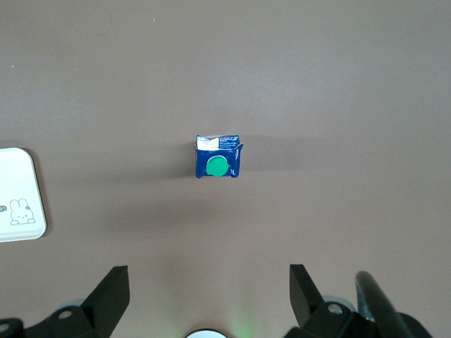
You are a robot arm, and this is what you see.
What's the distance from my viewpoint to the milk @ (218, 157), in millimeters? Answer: Estimated at 420 millimeters.
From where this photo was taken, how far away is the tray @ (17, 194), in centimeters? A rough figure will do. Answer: Somewhere near 64 centimeters.
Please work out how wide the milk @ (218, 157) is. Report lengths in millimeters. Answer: The milk @ (218, 157): about 69 millimeters.
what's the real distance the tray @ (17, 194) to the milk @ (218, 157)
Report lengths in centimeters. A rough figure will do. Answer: About 53 centimeters.
